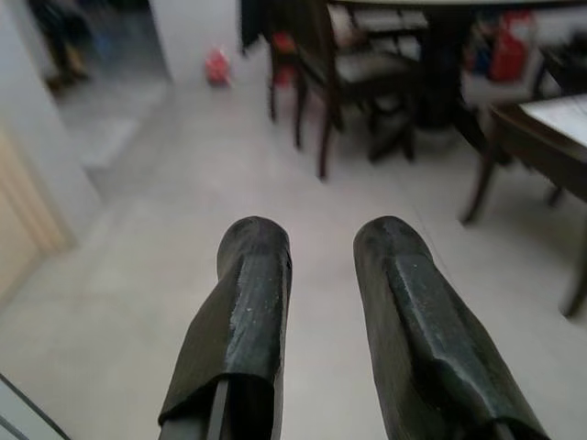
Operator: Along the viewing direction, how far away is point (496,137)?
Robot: Point (496,137) sits about 100.5 cm away.
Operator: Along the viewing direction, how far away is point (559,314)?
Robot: Point (559,314) sits about 93.7 cm away.
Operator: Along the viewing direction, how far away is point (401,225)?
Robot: Point (401,225) sits about 9.8 cm away.
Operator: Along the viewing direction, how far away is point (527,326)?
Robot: Point (527,326) sits about 91.7 cm away.
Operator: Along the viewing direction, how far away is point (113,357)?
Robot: Point (113,357) sits about 91.7 cm away.
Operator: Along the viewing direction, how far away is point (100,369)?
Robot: Point (100,369) sits about 89.7 cm away.
